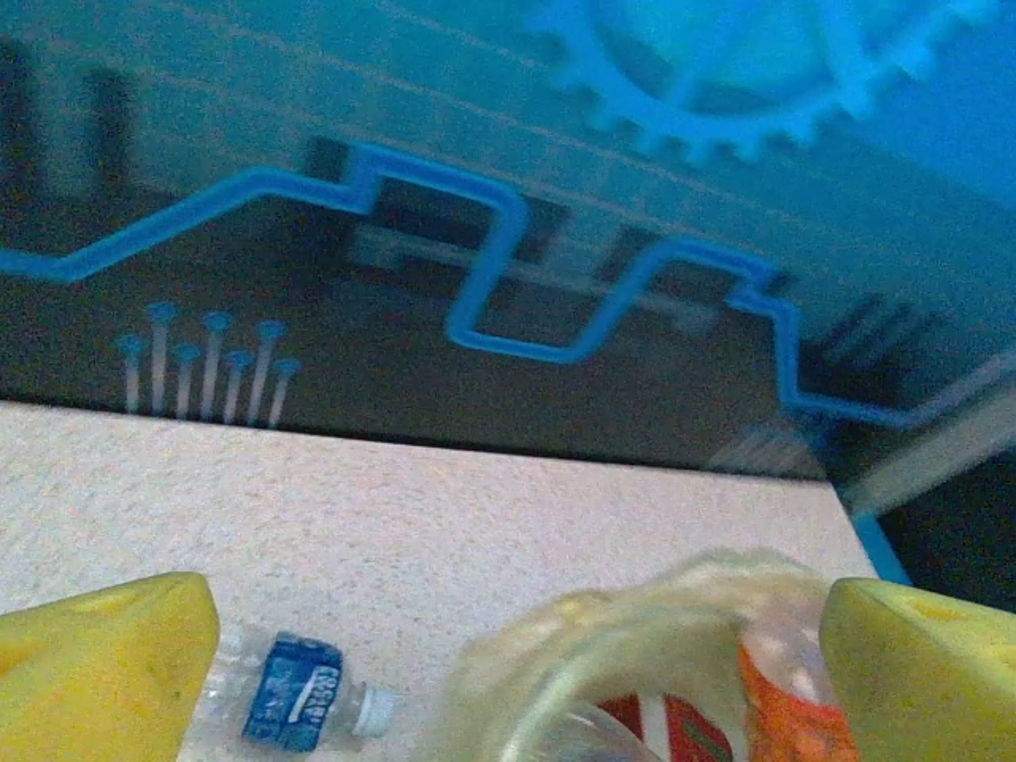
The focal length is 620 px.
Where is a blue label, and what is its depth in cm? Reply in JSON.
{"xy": [302, 675], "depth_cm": 38.6}
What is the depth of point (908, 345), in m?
0.609
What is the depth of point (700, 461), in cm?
73.6
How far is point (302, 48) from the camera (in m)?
0.311
